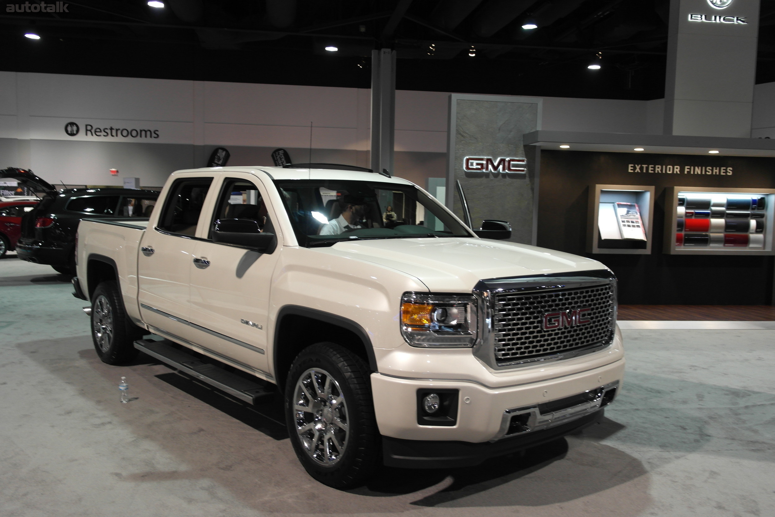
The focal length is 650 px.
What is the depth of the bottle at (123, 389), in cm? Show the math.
Edges: (123, 376), (123, 403)
Actual span ≈ 21.0 cm
Span in pixels = 403 − 376 = 27 px
Depth = focal length × actual span ÷ span in pixels = 650 × 21.0 ÷ 27 = 505.6 cm
